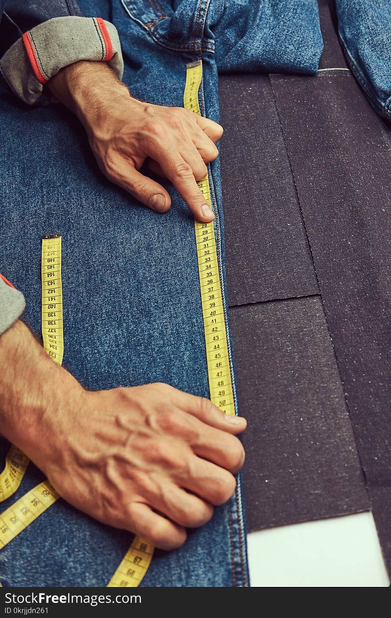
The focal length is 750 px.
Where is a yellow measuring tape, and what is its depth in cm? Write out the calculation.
Position in the image: (210, 277)
Opposite edges: (191, 62), (225, 413)
Apparent span = sqrt((225 - 191)**2 + (413 - 62)**2) = 353 px
Physical span ~ 38.0 cm
Distance from the camera = focal length * physical span / apparent span = 750 * 38.0 / 353 = 80.7 cm
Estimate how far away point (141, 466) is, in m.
0.691
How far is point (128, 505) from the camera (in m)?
0.684
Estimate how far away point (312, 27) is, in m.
1.005
